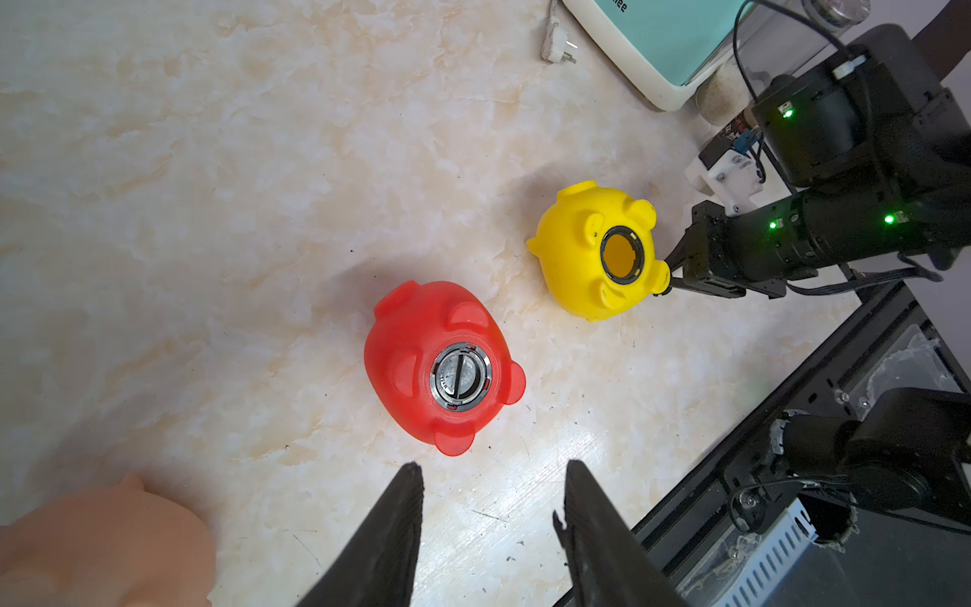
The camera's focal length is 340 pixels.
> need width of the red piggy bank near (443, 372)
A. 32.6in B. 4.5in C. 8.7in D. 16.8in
B.
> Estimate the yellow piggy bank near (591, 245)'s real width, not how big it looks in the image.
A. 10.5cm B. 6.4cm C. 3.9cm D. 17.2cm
A.
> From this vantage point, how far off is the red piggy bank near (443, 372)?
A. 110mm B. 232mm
B.
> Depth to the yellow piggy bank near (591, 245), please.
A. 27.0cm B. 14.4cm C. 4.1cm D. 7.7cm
A.
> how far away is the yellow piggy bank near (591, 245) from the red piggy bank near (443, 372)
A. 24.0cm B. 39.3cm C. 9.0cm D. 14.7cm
D.
